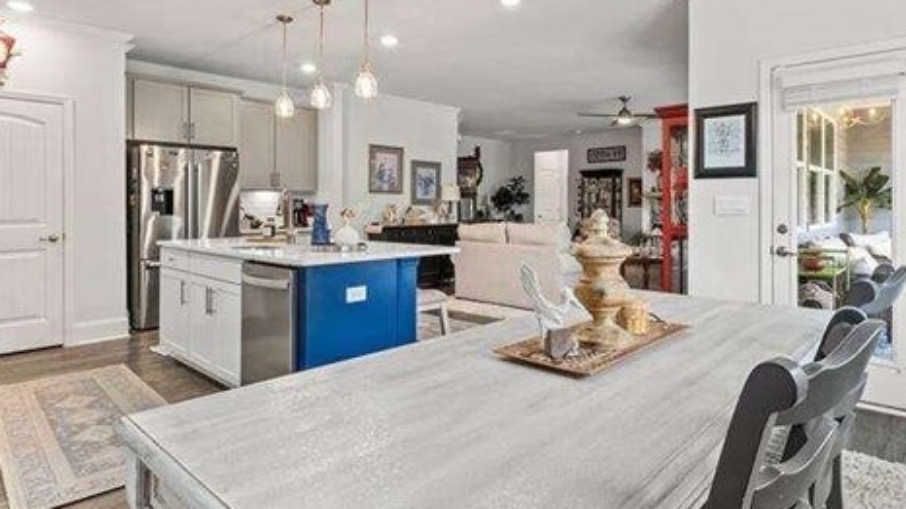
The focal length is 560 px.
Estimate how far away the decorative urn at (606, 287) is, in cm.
146.9
